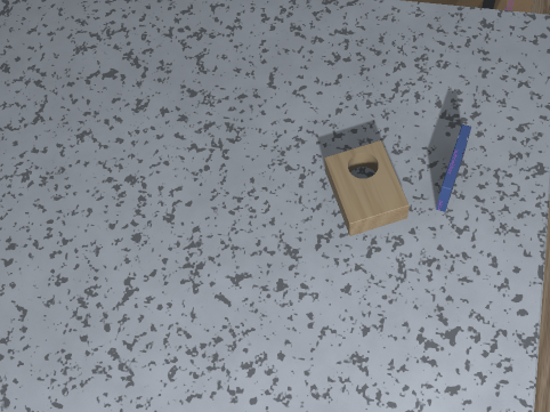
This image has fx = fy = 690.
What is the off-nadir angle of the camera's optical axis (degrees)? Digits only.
28
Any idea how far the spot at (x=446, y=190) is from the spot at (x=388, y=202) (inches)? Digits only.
2
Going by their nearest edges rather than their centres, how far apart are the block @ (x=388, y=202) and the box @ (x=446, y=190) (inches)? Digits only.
1
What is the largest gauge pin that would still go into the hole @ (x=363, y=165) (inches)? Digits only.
1
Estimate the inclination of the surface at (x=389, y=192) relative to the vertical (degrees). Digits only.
90
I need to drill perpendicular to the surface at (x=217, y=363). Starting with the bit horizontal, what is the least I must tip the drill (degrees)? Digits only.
90
